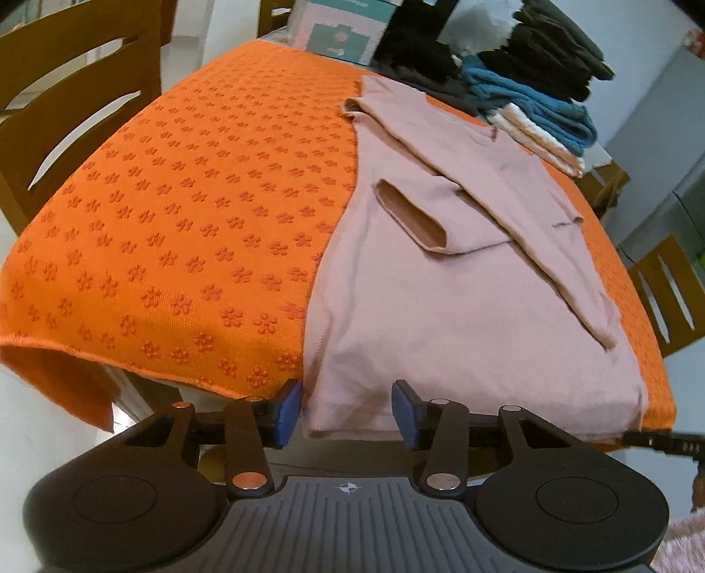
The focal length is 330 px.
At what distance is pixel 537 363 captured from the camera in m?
0.228

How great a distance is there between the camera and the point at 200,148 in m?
0.227

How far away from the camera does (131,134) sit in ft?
0.690

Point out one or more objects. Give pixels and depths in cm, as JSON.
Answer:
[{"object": "orange flower-patterned table cover", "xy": [176, 211], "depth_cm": 18.8}, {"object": "dusty-pink long-sleeved shirt", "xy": [463, 282], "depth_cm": 24.1}]

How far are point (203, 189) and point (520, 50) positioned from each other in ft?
2.508

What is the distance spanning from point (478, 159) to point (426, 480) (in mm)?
450

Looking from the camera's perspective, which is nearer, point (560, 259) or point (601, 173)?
point (560, 259)

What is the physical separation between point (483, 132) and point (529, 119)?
0.625 ft

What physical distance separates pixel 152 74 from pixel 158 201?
47.8 cm

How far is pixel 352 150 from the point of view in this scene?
298mm

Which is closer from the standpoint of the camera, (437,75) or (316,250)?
(316,250)

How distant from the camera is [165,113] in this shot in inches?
9.45

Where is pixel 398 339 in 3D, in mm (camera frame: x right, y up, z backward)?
(29, -18, -188)

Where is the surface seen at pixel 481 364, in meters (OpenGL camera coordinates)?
(0.089, -0.038, -0.205)

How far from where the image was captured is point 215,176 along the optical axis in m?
0.217

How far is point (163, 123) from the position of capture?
0.760 feet

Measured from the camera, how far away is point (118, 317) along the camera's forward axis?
5.53 inches

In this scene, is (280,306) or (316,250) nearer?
(280,306)
